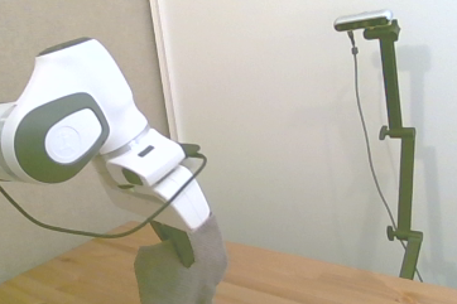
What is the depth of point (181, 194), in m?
0.59
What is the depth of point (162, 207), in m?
0.63
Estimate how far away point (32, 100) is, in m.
0.53
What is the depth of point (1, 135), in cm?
52.6
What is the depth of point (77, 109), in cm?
53.1
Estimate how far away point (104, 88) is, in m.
0.57
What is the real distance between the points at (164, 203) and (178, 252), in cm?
12.2
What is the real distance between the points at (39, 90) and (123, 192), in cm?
20.9
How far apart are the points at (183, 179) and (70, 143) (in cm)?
13.9
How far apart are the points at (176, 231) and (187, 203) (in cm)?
10.6
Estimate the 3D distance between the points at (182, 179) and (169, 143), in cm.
4.8
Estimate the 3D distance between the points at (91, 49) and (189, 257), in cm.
32.4
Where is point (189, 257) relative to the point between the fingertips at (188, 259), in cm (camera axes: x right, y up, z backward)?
0.2, 0.3, 0.9
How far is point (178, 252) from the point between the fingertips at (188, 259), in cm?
2.8
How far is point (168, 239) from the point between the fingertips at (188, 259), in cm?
5.1
